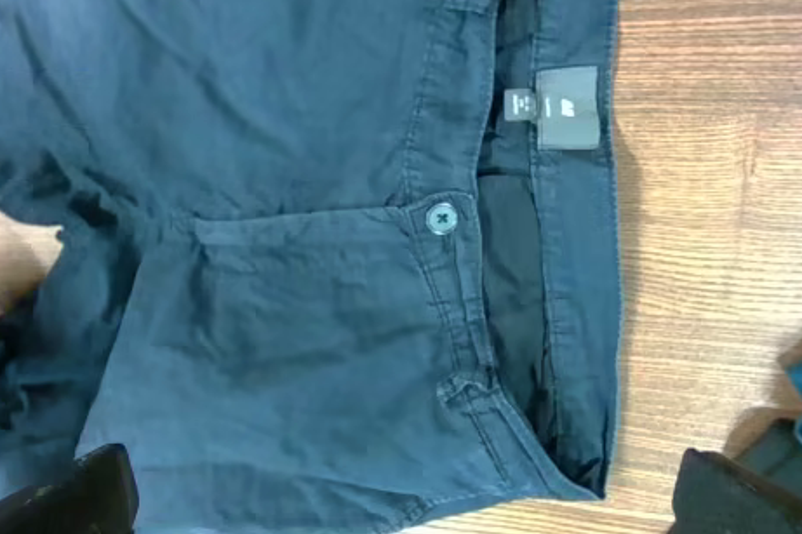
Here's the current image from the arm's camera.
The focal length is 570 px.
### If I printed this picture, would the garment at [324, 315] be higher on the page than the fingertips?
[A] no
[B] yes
B

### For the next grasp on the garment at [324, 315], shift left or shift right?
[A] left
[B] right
A

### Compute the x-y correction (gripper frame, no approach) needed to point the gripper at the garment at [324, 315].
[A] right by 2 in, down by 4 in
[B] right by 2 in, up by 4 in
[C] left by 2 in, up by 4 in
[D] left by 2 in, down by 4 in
D

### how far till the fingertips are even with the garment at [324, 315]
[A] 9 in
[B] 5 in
A

